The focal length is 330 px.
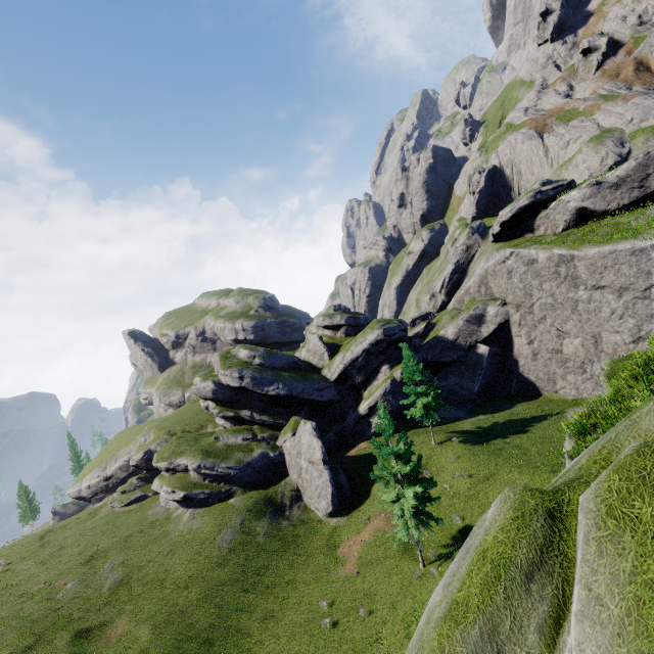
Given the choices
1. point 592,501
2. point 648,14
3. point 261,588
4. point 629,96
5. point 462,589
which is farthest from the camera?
point 648,14

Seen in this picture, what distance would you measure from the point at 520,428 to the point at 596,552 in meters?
34.2

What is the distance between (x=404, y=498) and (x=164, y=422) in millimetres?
40748

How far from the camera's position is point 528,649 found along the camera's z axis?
130 inches

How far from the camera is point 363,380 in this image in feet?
133

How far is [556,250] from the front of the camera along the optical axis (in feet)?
109

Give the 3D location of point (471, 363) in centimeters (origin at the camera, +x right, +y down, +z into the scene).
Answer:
(1861, 467, 4209)

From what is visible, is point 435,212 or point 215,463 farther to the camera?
point 435,212

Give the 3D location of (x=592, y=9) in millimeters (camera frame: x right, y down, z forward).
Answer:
(57475, -68771, 70875)

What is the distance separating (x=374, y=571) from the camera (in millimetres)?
23234

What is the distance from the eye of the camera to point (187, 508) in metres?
34.7

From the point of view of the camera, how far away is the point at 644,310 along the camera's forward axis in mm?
27438

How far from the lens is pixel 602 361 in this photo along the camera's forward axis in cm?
3158

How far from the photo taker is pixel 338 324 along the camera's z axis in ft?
161

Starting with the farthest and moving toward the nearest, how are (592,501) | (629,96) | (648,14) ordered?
(648,14), (629,96), (592,501)

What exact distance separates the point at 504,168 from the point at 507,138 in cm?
609

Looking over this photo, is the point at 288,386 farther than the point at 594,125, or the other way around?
the point at 594,125

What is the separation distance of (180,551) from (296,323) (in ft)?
148

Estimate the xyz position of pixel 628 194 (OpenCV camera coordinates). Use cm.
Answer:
(3131, -1372, 3391)

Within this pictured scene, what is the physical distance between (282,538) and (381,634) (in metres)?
13.6

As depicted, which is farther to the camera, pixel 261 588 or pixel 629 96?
pixel 629 96

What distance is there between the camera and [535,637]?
334cm

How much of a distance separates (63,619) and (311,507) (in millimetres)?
20200
